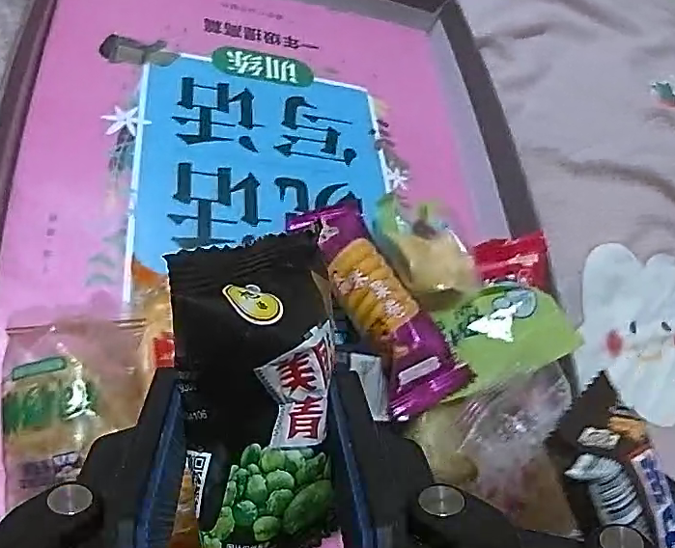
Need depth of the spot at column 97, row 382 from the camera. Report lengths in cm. 14.5 cm.
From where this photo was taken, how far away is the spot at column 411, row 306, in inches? 8.2 in.
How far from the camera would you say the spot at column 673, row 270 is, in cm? 33.4 cm.
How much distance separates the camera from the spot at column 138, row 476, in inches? 3.3 in.
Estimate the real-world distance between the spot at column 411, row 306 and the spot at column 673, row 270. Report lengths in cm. 22.6 cm.
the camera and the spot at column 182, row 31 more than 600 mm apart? No.
